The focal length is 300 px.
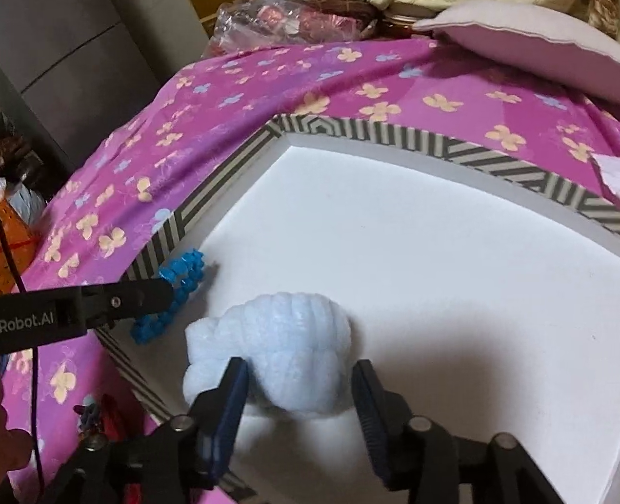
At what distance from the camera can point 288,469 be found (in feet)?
0.372

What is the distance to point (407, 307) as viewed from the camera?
150 millimetres

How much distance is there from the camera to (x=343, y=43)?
19.11 inches

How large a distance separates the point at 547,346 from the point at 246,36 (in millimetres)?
818

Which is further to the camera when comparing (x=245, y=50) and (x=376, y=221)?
(x=245, y=50)

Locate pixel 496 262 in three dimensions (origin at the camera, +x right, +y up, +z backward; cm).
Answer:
(10.9, -0.3, -15.1)

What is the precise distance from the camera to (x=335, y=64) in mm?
406

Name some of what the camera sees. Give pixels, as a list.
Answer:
- pillow [545, 53]

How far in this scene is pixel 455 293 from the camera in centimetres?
14.7

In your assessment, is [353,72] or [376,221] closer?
[376,221]

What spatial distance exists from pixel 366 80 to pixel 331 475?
39.5 cm

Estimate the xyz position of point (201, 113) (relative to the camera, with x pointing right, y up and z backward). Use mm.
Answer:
(-167, 226, -419)

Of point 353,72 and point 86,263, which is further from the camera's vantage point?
point 353,72

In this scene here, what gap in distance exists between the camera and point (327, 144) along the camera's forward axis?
0.241m

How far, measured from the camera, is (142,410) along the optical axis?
0.490ft

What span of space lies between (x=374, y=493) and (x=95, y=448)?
0.113 meters

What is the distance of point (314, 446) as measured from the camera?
11.8cm

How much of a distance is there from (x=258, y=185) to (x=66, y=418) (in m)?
0.261
